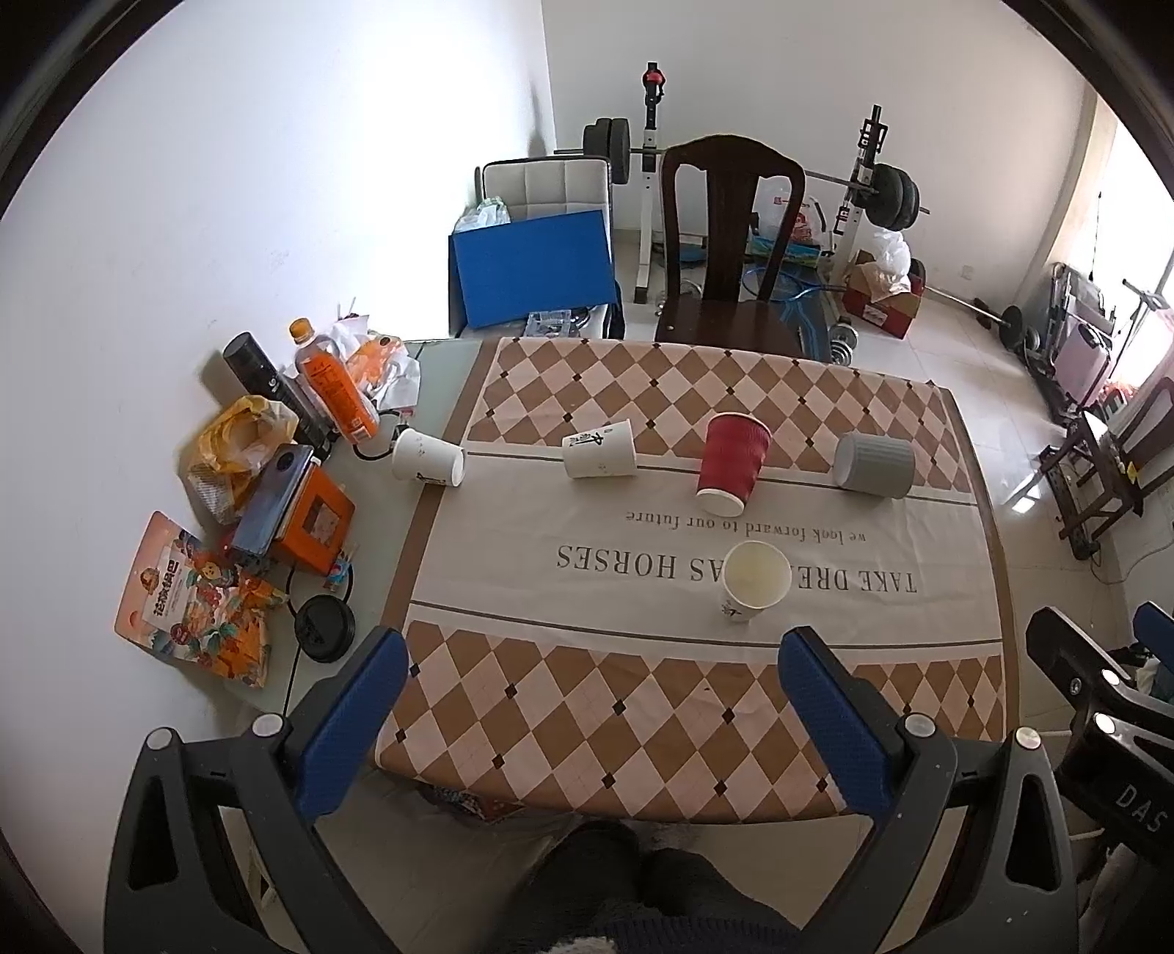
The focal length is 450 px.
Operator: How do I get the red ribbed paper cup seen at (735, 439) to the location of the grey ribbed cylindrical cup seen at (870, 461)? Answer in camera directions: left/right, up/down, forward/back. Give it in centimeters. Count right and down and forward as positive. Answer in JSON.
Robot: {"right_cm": 19.2, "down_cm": 2.5, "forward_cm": -2.3}
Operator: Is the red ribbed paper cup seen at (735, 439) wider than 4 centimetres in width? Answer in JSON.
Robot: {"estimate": true}
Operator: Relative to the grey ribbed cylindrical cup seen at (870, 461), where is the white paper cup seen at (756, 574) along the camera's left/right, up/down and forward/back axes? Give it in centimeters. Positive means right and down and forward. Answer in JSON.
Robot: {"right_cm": -19.4, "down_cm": 13.1, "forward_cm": -5.6}
